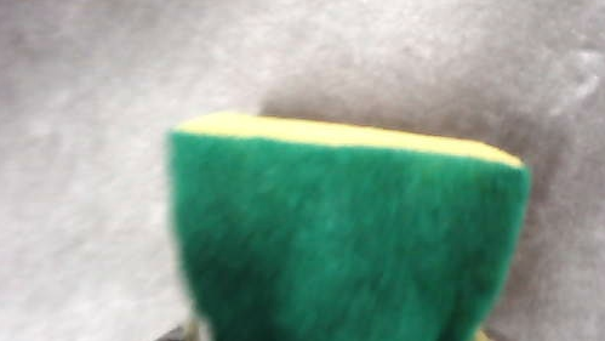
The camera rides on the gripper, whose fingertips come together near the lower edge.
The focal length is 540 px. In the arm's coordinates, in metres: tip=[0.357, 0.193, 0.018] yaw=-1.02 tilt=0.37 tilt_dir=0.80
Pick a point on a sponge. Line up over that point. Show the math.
Sponge: pixel (344, 250)
Going straight down, the gripper lands at: (334, 335)
Offset right in the picture: about 0.004 m
Offset up in the picture: about 0.022 m
Picture right, in the arm's axes = (cos(yaw), sin(yaw)) = (cos(-1.02), sin(-1.02)) = (0.523, -0.852)
Picture up, in the arm's axes = (-sin(yaw), cos(yaw)) = (0.852, 0.523)
Move = offset right * picture right + offset up * picture up = 0.004 * (0.523, -0.852) + 0.022 * (0.852, 0.523) = (0.021, 0.008) m
Target = tip + move = (0.357, 0.193) + (0.021, 0.008) = (0.378, 0.201) m
Length of the move = sqrt(0.021^2 + 0.008^2) = 0.022 m
Already lined up (within 0.02 m)? 0.022 >= 0.02, so no
